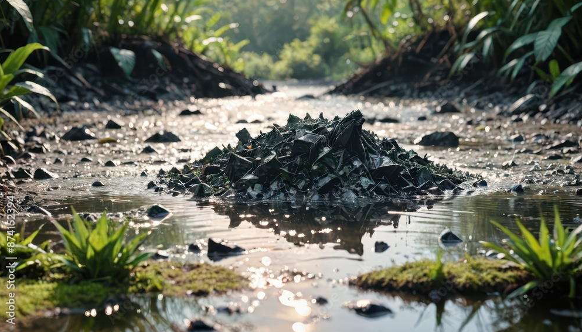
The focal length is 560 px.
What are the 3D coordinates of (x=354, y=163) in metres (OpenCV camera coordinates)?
(0.47, -0.02, 4.16)

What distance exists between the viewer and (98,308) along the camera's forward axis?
216cm

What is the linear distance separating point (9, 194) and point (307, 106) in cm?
835

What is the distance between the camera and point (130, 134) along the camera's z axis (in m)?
7.22

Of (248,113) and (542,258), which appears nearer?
(542,258)

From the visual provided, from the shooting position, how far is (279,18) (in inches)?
1676

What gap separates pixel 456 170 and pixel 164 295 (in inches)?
132

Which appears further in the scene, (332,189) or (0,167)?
(0,167)

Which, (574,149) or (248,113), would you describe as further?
(248,113)

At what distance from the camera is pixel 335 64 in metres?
31.1

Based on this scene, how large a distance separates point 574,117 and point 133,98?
24.4 ft

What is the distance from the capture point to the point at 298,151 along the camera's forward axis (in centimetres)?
421

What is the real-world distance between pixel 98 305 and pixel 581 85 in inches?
311

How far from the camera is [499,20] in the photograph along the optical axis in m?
9.36

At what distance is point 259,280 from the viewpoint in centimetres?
242

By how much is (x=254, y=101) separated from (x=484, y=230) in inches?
389

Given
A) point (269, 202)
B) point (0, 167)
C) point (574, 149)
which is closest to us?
point (269, 202)

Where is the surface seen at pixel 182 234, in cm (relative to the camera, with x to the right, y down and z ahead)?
(-59, 37, 304)

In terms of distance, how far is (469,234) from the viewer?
302 cm

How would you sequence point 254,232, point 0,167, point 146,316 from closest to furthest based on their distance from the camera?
point 146,316 → point 254,232 → point 0,167

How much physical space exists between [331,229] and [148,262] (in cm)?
107

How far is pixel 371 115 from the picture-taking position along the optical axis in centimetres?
998

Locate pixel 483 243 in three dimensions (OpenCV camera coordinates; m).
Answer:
(0.81, 0.33, 2.37)
